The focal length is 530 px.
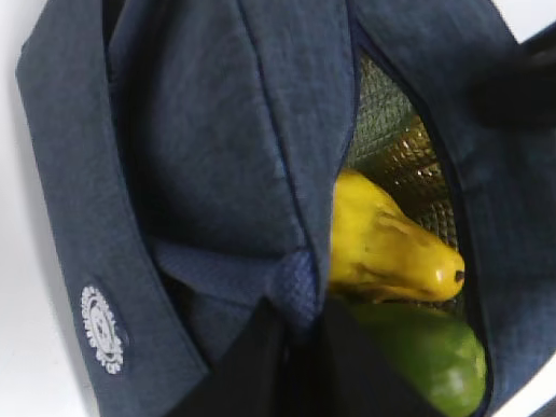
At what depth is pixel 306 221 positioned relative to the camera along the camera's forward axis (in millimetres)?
107

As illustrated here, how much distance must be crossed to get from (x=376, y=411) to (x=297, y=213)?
4.1 centimetres

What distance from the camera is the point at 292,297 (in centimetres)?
10.4

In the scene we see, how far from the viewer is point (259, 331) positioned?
0.099 meters

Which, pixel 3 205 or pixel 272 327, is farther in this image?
pixel 3 205

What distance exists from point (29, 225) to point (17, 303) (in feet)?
0.136

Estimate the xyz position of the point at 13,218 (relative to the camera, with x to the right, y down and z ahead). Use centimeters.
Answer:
(-14.4, 0.5, 29.5)

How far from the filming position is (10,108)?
12.10 inches

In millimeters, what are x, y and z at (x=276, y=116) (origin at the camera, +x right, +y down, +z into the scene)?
(0, -19, 109)

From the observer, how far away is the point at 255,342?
0.311ft

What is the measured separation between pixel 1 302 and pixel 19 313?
1.1cm

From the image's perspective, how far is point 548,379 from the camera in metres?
0.394

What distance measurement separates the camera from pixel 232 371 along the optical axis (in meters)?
0.086

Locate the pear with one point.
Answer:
(387, 245)

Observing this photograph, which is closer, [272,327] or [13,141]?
[272,327]

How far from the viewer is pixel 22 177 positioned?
301 millimetres

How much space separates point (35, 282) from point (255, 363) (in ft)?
0.784
